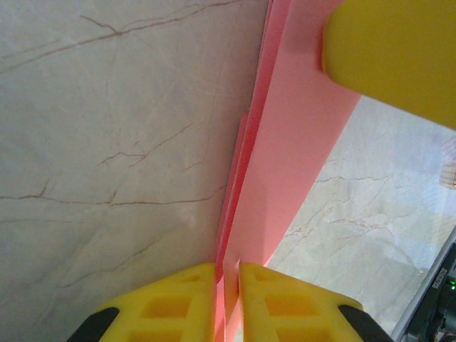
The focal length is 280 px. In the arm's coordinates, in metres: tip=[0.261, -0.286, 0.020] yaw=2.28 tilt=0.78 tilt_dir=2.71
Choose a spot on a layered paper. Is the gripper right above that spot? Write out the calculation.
Layered paper: pixel (285, 164)
Going straight down, the gripper lands at: (225, 277)
Gap right in the image: about 0.029 m
Gap up in the image: about 0.036 m
Image right, in the arm's axes = (cos(yaw), sin(yaw)) = (cos(2.28), sin(2.28)) = (-0.651, 0.759)
Image up, in the arm's axes = (-sin(yaw), cos(yaw)) = (-0.759, -0.651)
Move = gap right * image right + gap up * image up = 0.029 * (-0.651, 0.759) + 0.036 * (-0.759, -0.651) = (-0.046, -0.001) m
Goal = tip + move = (0.261, -0.286) + (-0.046, -0.001) = (0.215, -0.287) m
Length of the move = sqrt((-0.046)^2 + (-0.001)^2) = 0.046 m
Lined up (within 0.02 m)? 0.046 >= 0.02, so no
